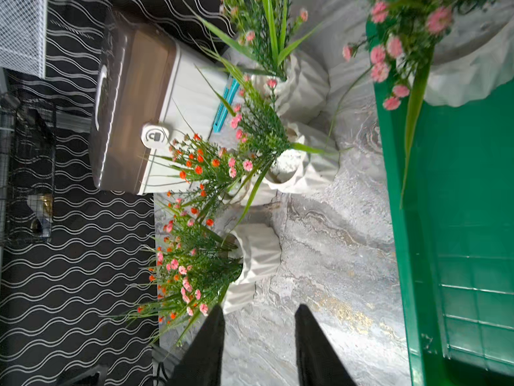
Query: Going 5 cm along the direction the fingers point: short of the pink blossom located at [439, 19] still? Return JSON.
Result: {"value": true}
Query: how far r the fingers from the potted gypsophila located at [262, 21]
[centimeters] Return JSON.
Result: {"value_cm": 26.6}
Query: From the wrist camera view, how far is the bright-green plastic tray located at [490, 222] from the fingertips? [centimeters] Return JSON.
Result: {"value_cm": 23.5}
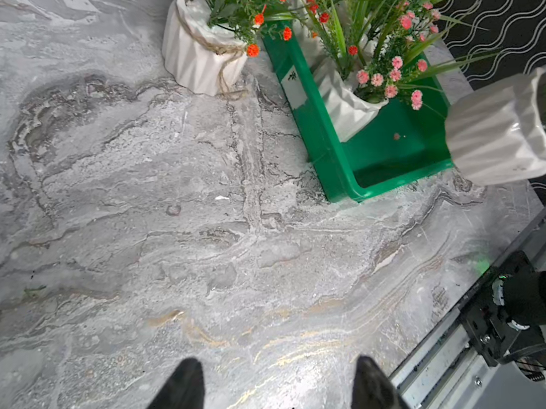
Query: Going 30 cm along the direction the fingers point: short of the pot located at [501, 147] still? Return JSON.
Result: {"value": false}
Query: how far r the fingers from the bright-green plastic tray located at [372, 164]
[centimeters] Return JSON.
Result: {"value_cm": 39.8}
Query: From the wrist camera view, how far is the potted gypsophila located at [229, 4] from the fingertips? [centimeters] Return JSON.
Result: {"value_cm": 29.3}
